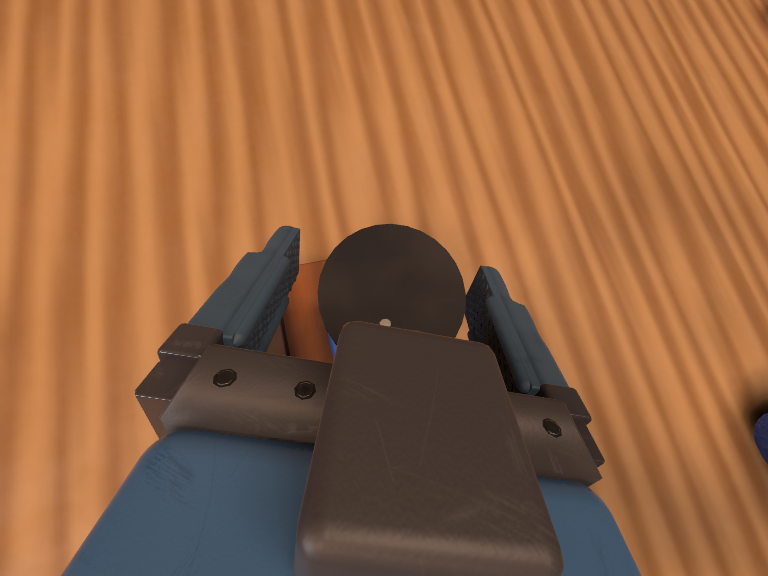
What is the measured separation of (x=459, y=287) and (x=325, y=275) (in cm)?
5.5

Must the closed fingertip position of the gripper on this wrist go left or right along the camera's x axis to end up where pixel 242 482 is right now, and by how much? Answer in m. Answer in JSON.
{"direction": "left", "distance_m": 0.026}

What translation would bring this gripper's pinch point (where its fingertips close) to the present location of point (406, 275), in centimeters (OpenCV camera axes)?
(0.7, 0.5, -4.0)

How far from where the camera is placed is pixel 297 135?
0.38 m

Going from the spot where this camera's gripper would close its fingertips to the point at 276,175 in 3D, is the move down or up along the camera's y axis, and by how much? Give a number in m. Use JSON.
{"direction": "up", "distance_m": 0.131}

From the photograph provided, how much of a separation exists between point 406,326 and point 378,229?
42 millimetres

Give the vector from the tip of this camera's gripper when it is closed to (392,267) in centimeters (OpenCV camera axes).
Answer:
(0.2, 0.2, -4.0)

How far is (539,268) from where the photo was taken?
1.265ft

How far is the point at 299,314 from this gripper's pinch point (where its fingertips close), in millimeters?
186

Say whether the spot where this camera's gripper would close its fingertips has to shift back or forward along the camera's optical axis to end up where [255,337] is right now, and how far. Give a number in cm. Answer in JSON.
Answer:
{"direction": "back", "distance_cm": 5.1}

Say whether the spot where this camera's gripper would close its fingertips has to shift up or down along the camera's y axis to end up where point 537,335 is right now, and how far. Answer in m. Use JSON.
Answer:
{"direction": "down", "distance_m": 0.030}

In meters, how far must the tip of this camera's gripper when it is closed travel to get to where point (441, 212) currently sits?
0.26

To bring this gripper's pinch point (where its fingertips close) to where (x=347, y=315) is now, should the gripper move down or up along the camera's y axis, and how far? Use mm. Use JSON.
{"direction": "down", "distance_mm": 21}

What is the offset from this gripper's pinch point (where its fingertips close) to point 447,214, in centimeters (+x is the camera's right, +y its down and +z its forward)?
(8.3, -8.7, 22.7)

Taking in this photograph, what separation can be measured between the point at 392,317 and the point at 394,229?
0.04m

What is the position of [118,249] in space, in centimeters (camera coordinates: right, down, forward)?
(-28.9, -4.2, 31.4)

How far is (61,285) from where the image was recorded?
0.30 meters

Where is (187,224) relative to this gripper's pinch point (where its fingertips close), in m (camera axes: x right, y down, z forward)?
(-0.228, -0.062, 0.174)

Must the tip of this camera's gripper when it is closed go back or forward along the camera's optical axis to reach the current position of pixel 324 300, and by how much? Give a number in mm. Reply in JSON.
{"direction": "back", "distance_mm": 47}

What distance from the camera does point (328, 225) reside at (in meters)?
0.36
